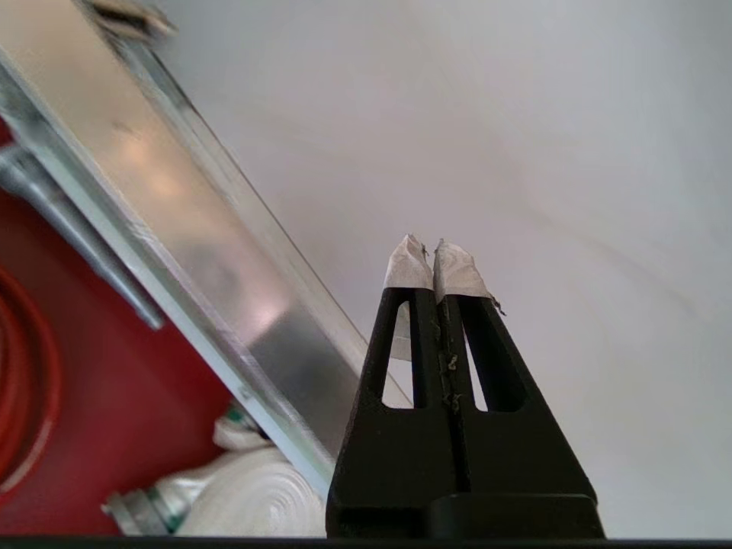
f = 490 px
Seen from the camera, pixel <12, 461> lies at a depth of 57.9 centimetres.
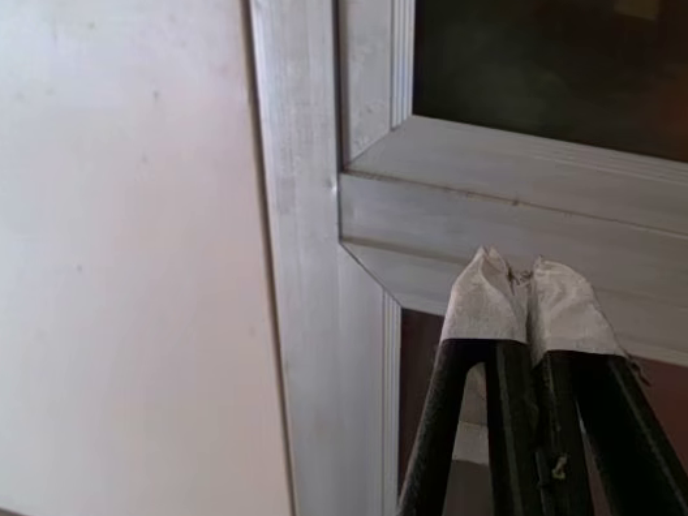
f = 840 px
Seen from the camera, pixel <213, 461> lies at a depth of 95.7 centimetres.
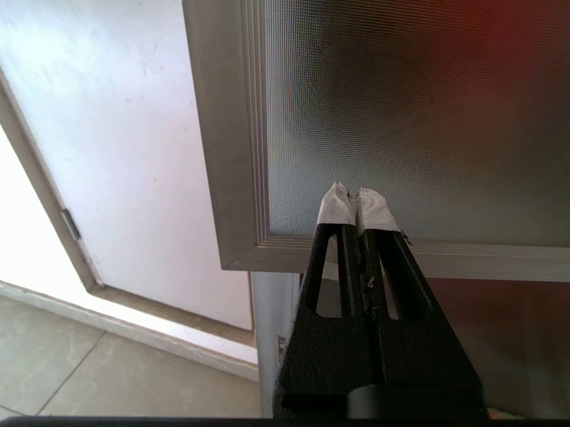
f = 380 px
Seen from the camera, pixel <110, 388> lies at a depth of 117.7 centimetres.
